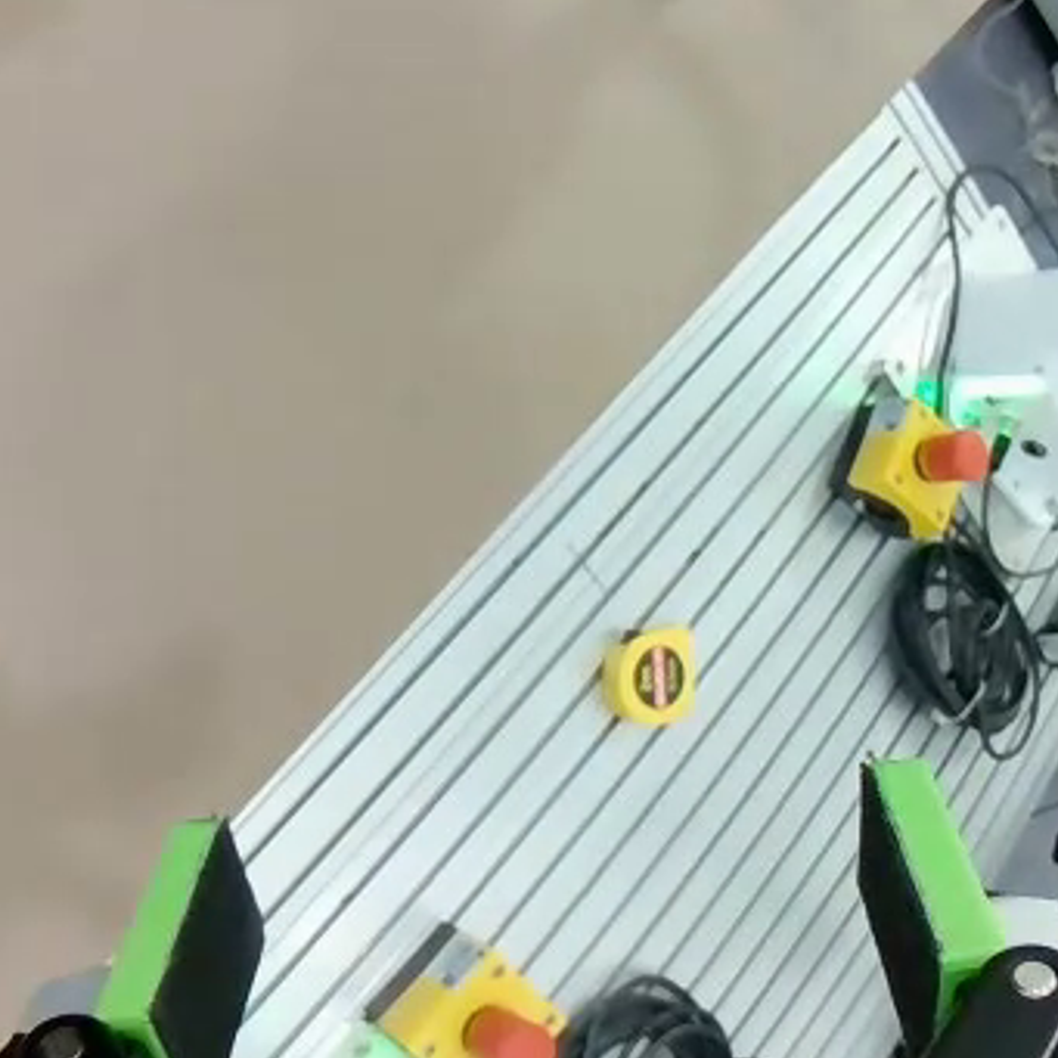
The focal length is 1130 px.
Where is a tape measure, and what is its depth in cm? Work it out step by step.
Location: (646, 668)
Edge pixels: (648, 631), (648, 724)
Apparent size = 724 - 631 = 93 px
True size ≈ 5.8 cm
Distance from the camera = focal length · true size / apparent size = 1130 · 5.8 / 93 = 70.5 cm
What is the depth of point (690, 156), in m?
0.578
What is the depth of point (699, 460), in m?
0.748
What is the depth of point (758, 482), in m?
0.776
